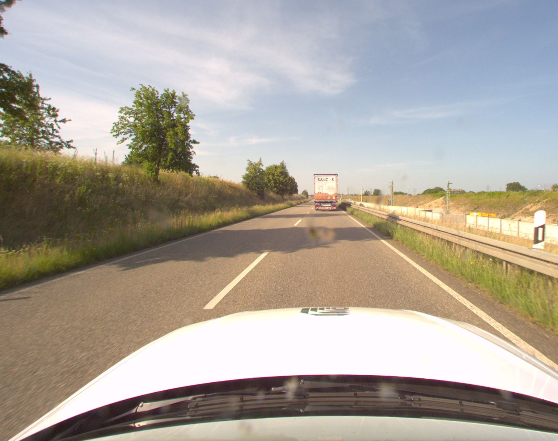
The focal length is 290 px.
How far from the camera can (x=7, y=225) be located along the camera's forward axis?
10123mm

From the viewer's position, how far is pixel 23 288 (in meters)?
5.96

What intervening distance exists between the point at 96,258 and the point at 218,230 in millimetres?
7101

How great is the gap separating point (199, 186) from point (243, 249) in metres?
19.3

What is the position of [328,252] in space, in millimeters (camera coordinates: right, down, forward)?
(1410, 865, 8103)

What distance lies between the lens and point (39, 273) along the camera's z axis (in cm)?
669

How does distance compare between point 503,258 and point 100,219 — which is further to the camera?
point 100,219

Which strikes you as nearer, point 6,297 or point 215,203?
point 6,297

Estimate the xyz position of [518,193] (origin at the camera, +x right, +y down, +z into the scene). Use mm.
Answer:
(54887, -5802, 60009)

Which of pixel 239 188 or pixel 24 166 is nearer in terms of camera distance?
pixel 24 166

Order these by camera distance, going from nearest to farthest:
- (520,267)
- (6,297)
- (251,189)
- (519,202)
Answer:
1. (520,267)
2. (6,297)
3. (251,189)
4. (519,202)

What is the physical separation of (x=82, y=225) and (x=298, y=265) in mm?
9449

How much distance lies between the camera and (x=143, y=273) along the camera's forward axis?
6.59m

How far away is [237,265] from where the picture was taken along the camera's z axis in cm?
691

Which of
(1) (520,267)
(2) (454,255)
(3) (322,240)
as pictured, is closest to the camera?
(1) (520,267)

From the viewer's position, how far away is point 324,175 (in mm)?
30749

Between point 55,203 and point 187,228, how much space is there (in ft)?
16.0

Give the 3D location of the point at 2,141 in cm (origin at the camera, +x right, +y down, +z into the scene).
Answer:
(-1125, -331, 1377)

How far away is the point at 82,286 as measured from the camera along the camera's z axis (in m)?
5.96

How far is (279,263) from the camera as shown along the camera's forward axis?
22.6 feet

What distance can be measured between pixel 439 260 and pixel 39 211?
1294 centimetres

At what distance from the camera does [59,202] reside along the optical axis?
13.0m

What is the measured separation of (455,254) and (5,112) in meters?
14.6
